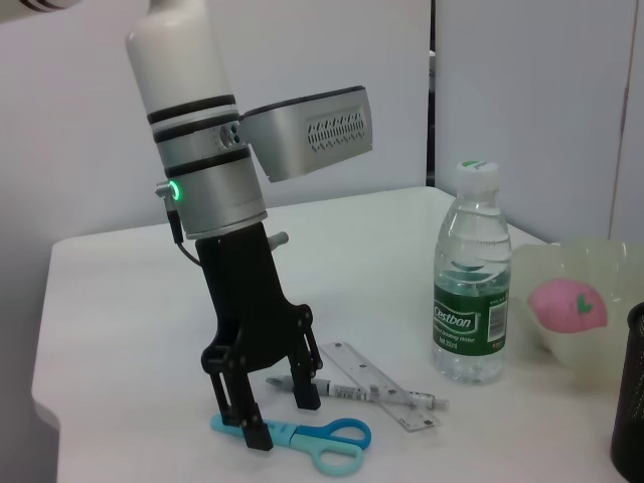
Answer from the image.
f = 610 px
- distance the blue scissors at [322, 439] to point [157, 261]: 42.4 cm
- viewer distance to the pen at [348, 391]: 48.7 cm
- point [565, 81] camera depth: 71.6 cm
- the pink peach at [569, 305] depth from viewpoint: 51.7 cm
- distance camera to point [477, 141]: 91.7 cm
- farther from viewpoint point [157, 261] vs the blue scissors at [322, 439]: point [157, 261]
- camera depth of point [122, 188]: 90.1 cm
